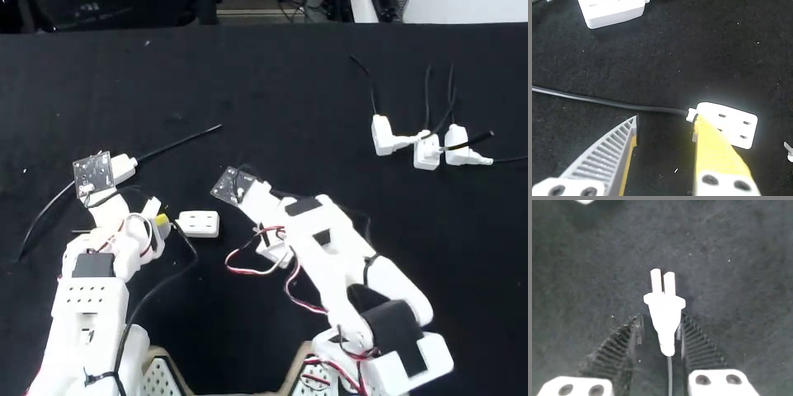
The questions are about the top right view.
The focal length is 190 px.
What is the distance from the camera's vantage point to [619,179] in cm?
8.6

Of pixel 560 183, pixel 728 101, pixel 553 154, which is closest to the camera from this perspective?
pixel 560 183

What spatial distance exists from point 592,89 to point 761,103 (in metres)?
0.16

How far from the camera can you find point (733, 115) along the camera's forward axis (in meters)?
0.15

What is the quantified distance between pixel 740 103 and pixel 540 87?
17.8 cm

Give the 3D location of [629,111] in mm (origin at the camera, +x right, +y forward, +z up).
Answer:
(-24, 160, -14)

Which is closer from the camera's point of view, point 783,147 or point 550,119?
point 550,119

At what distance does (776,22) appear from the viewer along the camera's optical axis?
19.8cm

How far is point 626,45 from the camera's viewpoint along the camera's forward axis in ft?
0.55

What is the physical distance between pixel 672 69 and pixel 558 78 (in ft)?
0.32

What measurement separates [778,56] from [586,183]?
0.21m

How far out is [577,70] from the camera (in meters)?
0.16

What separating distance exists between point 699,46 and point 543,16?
14.0cm

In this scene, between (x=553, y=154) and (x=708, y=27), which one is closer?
(x=553, y=154)

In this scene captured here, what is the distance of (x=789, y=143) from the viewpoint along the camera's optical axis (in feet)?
0.61

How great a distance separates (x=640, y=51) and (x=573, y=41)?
5.7cm

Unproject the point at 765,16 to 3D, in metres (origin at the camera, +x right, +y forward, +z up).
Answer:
(0.114, 0.197, 0.083)

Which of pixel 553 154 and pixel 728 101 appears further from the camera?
pixel 728 101

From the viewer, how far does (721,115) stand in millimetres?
155

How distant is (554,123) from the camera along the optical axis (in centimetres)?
14.9

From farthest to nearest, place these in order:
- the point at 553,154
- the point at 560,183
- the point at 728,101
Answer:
the point at 728,101
the point at 553,154
the point at 560,183

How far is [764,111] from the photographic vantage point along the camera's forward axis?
0.603 feet

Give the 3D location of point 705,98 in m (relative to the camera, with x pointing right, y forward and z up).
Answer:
(0.044, 0.174, -0.003)
